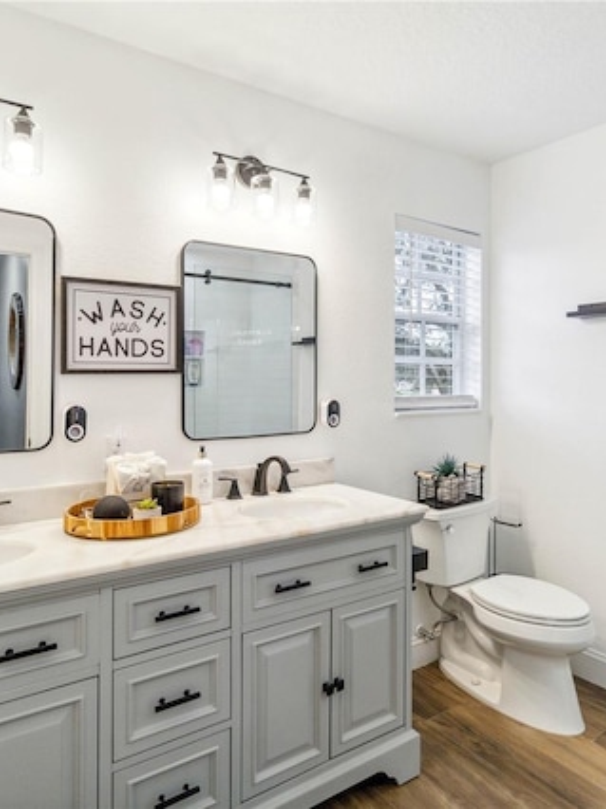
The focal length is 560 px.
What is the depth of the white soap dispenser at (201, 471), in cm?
194.8
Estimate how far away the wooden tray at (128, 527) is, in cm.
154.6
